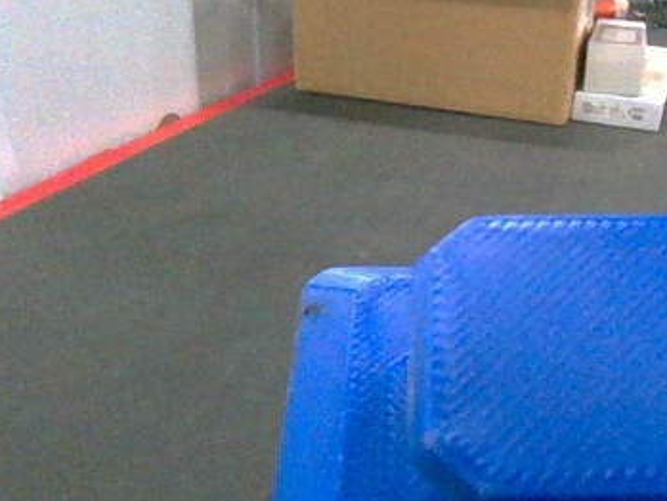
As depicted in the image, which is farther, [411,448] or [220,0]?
[220,0]

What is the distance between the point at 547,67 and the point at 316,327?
46.25 inches

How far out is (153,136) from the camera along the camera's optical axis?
1.153 m

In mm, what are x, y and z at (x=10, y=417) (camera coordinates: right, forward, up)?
(-210, 540, -111)

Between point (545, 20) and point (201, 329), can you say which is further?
point (545, 20)

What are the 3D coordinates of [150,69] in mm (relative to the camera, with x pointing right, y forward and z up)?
(-250, 1153, 250)

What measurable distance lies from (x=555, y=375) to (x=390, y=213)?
0.810 meters

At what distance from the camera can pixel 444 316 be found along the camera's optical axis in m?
0.068

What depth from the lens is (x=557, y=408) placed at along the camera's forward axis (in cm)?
6.1

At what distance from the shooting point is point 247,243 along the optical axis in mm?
801

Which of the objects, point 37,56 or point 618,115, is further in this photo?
point 618,115

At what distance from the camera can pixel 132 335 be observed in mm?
636

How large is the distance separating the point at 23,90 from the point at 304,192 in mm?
330

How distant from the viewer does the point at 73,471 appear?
0.487 meters

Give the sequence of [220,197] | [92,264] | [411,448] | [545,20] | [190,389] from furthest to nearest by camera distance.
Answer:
1. [545,20]
2. [220,197]
3. [92,264]
4. [190,389]
5. [411,448]

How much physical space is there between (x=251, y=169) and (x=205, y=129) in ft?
0.618

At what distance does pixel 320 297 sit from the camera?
0.259ft

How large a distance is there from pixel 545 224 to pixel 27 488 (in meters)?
0.471

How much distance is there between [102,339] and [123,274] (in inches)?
4.61

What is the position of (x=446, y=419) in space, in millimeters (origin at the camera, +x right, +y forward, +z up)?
(9, 62, -14)

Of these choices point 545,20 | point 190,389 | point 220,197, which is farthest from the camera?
point 545,20

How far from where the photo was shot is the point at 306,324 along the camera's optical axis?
3.01 inches

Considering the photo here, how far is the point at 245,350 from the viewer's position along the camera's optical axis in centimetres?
60.9
